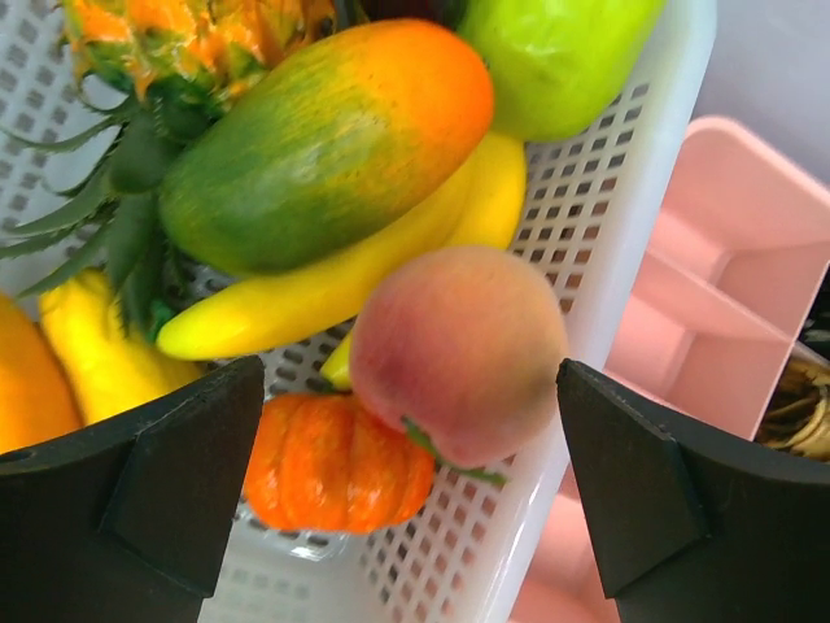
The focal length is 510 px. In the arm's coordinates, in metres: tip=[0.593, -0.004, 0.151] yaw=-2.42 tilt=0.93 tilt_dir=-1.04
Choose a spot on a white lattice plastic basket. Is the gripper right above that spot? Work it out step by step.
White lattice plastic basket: pixel (454, 565)
Where the gripper would land: (407, 372)
Gap right in the image ≈ 0.029 m
Gap up in the image ≈ -0.079 m
Image right, in the arm's axes = (cos(yaw), sin(yaw)) = (cos(-2.42), sin(-2.42)) = (-0.751, -0.661)
Image up, in the arm's axes = (-sin(yaw), cos(yaw)) = (0.661, -0.751)
Move = gap right * image right + gap up * image up = 0.029 * (-0.751, -0.661) + (-0.079) * (0.661, -0.751) = (-0.074, 0.040) m
Target = tip + move = (0.593, -0.004) + (-0.074, 0.040) = (0.519, 0.036) m
Length of the move = sqrt((-0.074)^2 + 0.040^2) = 0.084 m
Lined up (within 0.02 m)? 0.084 >= 0.02, so no
